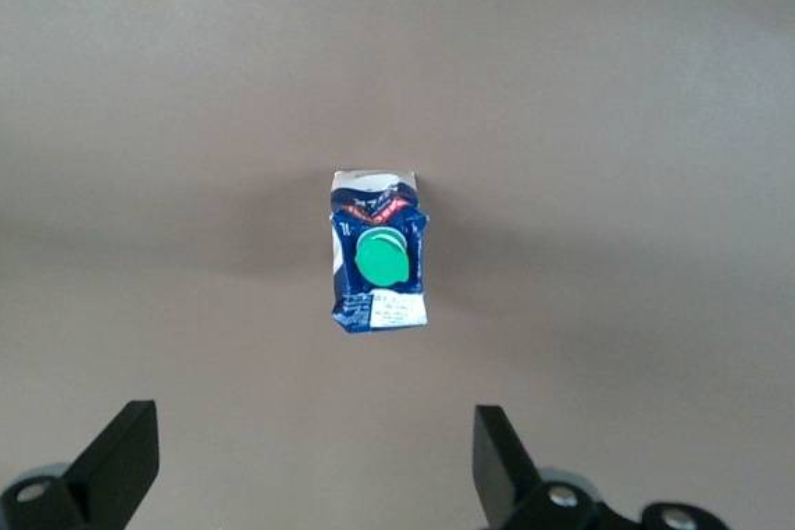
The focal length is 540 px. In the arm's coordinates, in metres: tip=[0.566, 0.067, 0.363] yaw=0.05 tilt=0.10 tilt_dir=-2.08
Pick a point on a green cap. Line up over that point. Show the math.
Green cap: at (382, 258)
Where the gripper would land: (350, 263)
Error right in the picture ≈ 0.019 m
Error up in the picture ≈ 0.007 m
Picture right, in the arm's axes = (cos(yaw), sin(yaw)) = (cos(0.05), sin(0.05)) = (0.999, 0.050)
Picture up, in the arm's axes = (-sin(yaw), cos(yaw)) = (-0.050, 0.999)
Move = error right × picture right + error up × picture up = 0.019 × (0.999, 0.050) + 0.007 × (-0.050, 0.999) = (0.019, 0.008) m
Target = tip + move = (0.566, 0.067) + (0.019, 0.008) = (0.585, 0.075) m
Length of the move = √(0.019² + 0.008²) = 0.021 m
Lined up before moving (within 0.02 m)? 0.021 ≥ 0.02, so no
